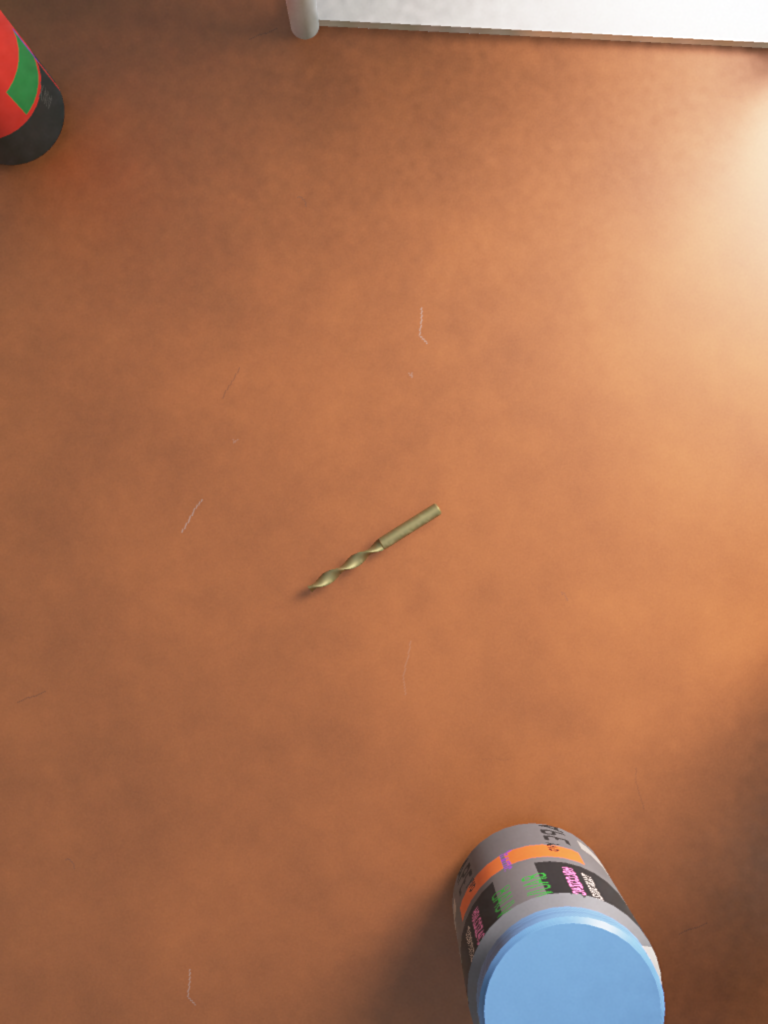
d_depth(the spot at pixel (x=736, y=329), the spot at pixel (x=610, y=932)): 12.9 cm.
real distance the spot at pixel (x=659, y=943) to the spot at pixel (x=610, y=932): 14.9 cm.
the spot at pixel (x=429, y=71) depth: 58.1 cm.
the spot at pixel (x=602, y=979)/the spot at pixel (x=456, y=991) closer to camera: The spot at pixel (x=602, y=979).
distance camera to the spot at pixel (x=454, y=996): 58.3 cm.
